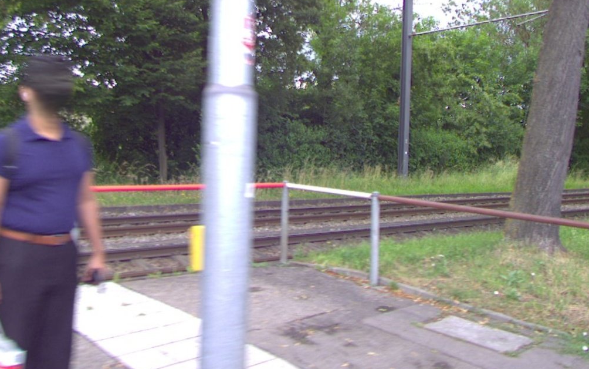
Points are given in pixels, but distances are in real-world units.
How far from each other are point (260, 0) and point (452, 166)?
88.9 ft

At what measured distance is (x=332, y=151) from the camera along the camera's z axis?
938 inches

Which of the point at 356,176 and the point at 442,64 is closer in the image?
the point at 356,176

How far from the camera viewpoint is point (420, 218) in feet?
46.8

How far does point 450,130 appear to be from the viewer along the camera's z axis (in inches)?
1346

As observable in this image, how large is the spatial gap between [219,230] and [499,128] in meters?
22.4

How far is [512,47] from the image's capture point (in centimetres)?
3444

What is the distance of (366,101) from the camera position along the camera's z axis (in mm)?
27621

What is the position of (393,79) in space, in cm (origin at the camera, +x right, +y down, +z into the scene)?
(426, -442, 2572)

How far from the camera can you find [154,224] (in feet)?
35.3

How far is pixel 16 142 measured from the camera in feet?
7.76

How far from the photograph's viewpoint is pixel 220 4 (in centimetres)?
246

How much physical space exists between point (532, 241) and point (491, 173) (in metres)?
20.3

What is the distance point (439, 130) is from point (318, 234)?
70.2 feet

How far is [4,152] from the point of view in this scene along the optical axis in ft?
7.67

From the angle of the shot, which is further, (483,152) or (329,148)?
(483,152)

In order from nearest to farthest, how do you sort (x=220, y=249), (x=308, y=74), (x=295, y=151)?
(x=220, y=249) < (x=295, y=151) < (x=308, y=74)

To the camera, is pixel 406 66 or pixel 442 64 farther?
pixel 442 64

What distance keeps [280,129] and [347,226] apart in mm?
11328

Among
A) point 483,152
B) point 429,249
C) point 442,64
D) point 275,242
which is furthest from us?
point 483,152

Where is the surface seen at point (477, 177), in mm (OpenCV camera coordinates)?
(7613, -286, 25398)

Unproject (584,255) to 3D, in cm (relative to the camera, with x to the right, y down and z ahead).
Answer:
(314, 74, 678)

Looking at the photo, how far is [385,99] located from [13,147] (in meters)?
25.6
